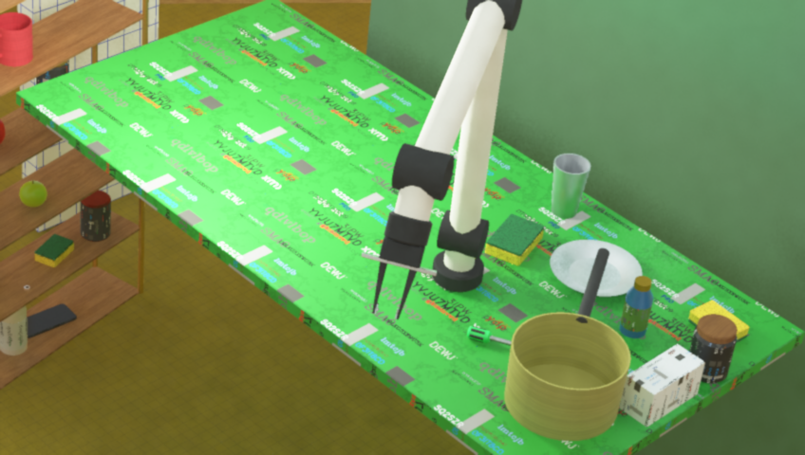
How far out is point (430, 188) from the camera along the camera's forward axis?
282.7 cm

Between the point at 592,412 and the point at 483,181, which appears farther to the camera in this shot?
the point at 483,181

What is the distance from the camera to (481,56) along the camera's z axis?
9.824ft

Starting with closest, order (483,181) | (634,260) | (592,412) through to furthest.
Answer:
(592,412), (483,181), (634,260)

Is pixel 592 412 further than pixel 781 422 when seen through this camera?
No

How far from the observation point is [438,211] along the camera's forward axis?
11.856 ft

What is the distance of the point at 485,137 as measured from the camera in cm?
323.6

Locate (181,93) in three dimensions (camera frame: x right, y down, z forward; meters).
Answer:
(-0.453, -0.276, 3.865)

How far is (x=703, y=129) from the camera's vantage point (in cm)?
386.7

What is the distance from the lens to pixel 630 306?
3323mm

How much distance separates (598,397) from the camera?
10.087ft

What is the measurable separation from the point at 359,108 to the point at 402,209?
1067mm

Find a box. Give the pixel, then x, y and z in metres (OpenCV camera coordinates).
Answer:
[662,385], at (0.434, 0.264, 3.146)

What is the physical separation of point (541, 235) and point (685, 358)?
1.528ft

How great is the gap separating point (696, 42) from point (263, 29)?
94.8 cm

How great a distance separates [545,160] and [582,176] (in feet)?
2.239

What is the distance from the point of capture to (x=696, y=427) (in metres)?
4.205

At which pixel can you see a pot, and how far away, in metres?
[568, 364], 3.271 metres

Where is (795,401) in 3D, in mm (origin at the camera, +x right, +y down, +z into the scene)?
(825, 366, 3957)
